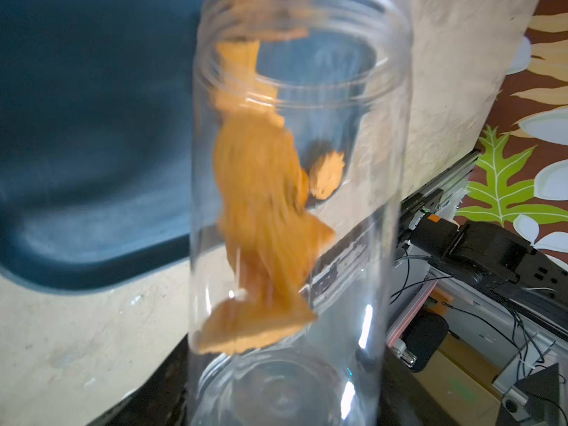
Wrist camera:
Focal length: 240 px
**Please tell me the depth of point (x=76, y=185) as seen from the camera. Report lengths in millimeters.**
Approximately 103 millimetres

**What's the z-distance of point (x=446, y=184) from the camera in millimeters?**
Approximately 499 millimetres

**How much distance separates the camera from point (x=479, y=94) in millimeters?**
Approximately 406 millimetres

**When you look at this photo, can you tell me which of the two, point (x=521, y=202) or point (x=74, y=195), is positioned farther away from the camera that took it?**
Point (x=521, y=202)

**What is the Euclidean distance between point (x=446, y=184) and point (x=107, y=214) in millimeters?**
Approximately 574 millimetres

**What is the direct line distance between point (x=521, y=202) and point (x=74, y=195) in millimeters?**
Approximately 782 millimetres

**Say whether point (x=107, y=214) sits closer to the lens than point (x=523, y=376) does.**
Yes

